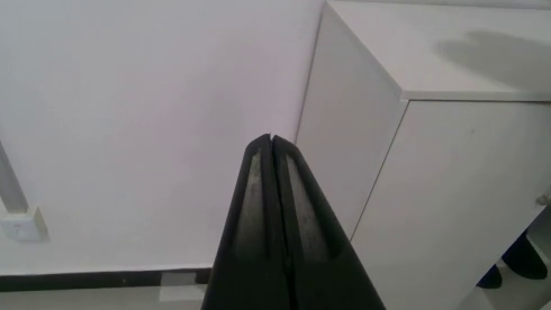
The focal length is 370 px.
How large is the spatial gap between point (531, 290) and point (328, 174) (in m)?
0.647

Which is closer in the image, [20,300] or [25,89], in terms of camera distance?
[25,89]

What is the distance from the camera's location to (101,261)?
3.142 feet

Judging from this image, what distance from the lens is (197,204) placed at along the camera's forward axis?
879 mm

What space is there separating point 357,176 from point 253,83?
29.1 centimetres

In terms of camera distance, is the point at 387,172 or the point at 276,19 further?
the point at 276,19

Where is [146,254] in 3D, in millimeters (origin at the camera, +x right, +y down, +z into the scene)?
(-351, 271, 970)

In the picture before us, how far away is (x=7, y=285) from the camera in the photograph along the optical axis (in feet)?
3.121

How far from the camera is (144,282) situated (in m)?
1.030

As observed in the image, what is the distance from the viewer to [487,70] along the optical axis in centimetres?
44.4

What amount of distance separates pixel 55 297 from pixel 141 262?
0.895 ft

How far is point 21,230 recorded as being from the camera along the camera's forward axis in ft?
2.622

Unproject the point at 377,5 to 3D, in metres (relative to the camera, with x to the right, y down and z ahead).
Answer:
(0.163, -0.244, 0.621)

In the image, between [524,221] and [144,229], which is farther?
[144,229]

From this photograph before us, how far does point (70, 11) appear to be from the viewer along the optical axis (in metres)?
0.561

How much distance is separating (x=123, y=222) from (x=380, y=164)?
680 millimetres

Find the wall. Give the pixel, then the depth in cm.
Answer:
(132, 90), 66.2 cm

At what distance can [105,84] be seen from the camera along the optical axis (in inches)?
25.44
